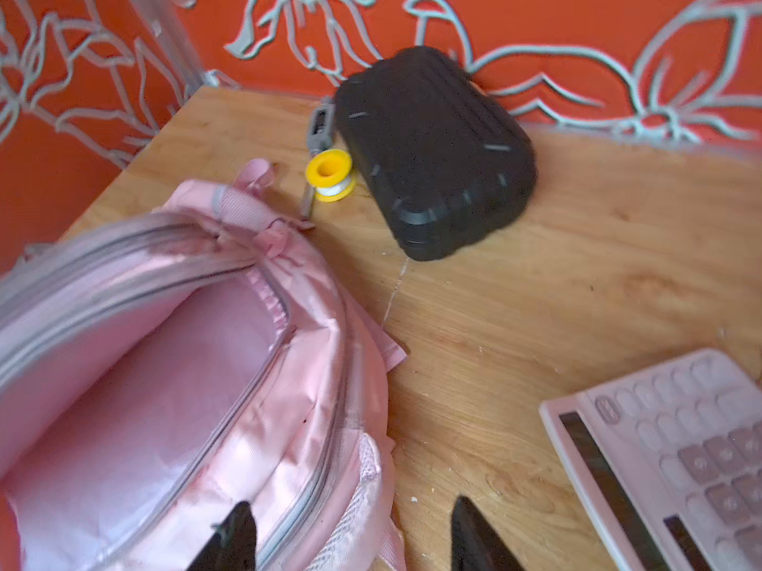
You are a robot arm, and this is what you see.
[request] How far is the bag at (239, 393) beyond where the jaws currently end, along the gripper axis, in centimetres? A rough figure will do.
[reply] The remaining forward travel before the fingers are even with the bag at (239, 393) is 13 cm.
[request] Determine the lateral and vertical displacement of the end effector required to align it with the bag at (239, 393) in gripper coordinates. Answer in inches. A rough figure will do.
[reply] The sideways and vertical offset from the gripper's axis to the bag at (239, 393) is 3 in left and 3 in down.
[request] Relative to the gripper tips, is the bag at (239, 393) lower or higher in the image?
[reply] The bag at (239, 393) is higher in the image.
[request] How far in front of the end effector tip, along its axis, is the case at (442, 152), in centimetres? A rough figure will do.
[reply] The gripper's remaining advance to be level with the case at (442, 152) is 30 cm.
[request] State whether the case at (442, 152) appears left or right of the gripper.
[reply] In this image, the case at (442, 152) sits on the gripper's right.
